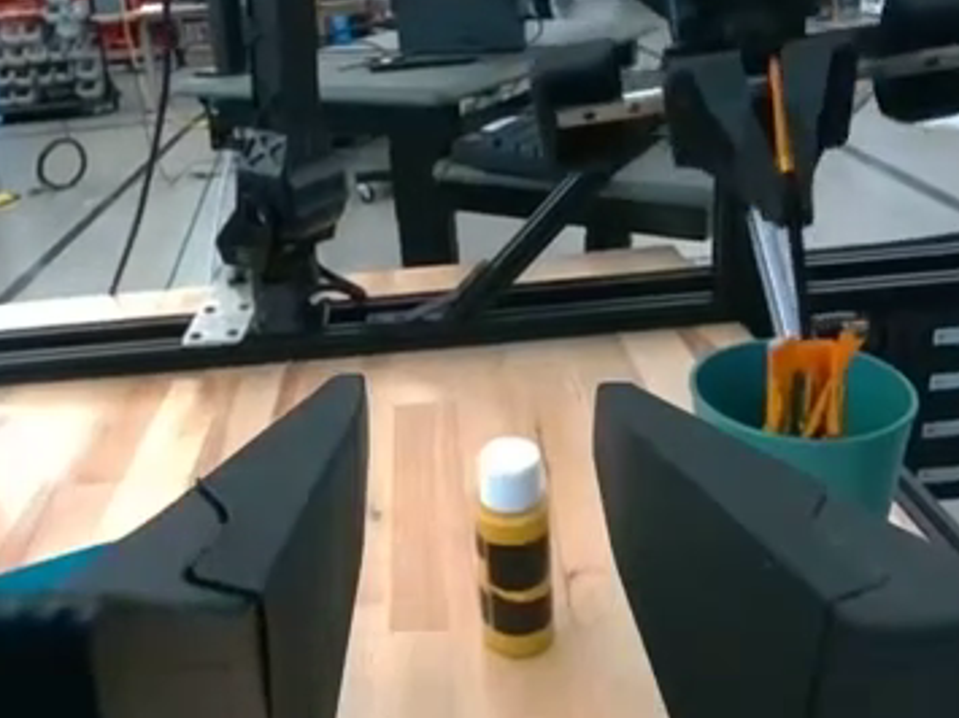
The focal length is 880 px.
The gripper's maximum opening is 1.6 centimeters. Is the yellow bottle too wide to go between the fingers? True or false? true
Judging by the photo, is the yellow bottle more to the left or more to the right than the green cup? left
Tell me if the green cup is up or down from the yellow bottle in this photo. up
